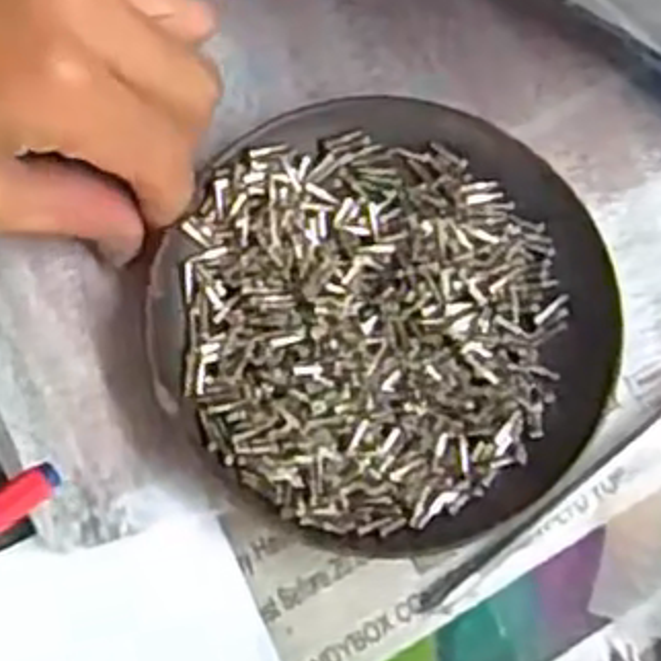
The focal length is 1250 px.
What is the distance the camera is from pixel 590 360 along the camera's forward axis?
1.062 feet

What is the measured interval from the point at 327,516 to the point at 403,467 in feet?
0.07

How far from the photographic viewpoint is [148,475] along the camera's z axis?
0.32 metres

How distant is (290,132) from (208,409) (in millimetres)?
78

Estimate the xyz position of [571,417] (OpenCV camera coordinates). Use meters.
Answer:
(0.061, 0.022, 0.319)

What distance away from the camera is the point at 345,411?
12.41 inches

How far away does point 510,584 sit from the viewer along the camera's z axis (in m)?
0.33

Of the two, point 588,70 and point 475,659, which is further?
point 588,70

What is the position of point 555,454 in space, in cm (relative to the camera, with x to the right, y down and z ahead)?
(5.6, 3.0, 31.6)

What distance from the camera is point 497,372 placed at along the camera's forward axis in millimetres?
323

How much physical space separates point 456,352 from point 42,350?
0.11 meters

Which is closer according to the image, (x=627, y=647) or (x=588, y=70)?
(x=627, y=647)

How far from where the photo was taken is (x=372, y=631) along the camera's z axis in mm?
320

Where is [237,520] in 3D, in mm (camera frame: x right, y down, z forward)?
(-24, 48, 323)

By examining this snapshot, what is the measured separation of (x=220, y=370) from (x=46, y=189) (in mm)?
63

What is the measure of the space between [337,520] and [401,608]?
0.105 feet

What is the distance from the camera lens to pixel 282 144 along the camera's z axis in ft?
1.09

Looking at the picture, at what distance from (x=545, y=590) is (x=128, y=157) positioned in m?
0.15

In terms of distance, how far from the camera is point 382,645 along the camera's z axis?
0.32 metres

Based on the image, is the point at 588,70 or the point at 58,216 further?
the point at 588,70

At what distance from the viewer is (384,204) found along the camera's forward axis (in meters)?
0.34
